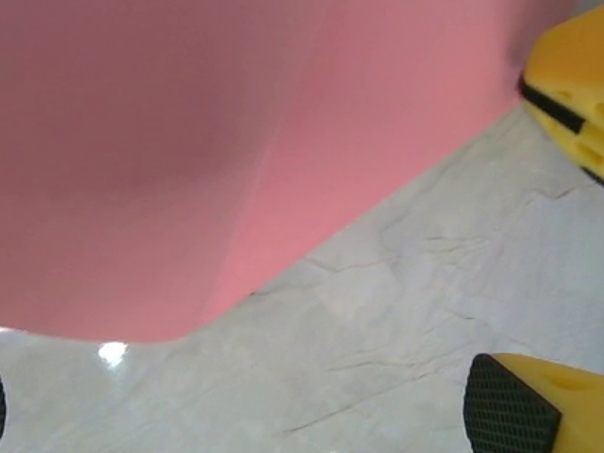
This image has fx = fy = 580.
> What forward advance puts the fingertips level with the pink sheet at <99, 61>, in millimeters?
About 38 millimeters
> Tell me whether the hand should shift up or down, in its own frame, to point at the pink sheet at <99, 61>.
Up
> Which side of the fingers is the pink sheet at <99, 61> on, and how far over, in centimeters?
Left: 2.5 centimeters
